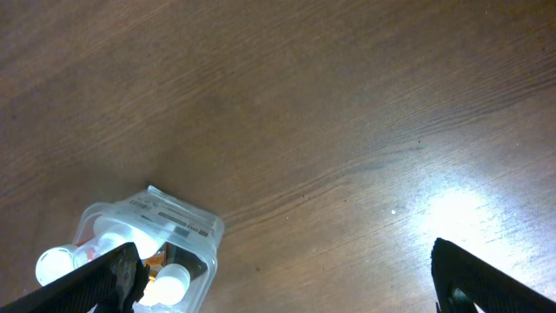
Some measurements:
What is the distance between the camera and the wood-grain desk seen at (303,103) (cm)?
It's about 32.7 cm away.
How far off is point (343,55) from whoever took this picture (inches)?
12.4 in, roughly.
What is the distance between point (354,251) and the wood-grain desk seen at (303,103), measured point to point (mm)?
It comes to 200 mm.
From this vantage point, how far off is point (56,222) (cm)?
Roughly 36.4 cm.
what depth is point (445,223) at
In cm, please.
It's roughly 35.2 cm from the lens.
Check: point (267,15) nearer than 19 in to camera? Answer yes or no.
yes
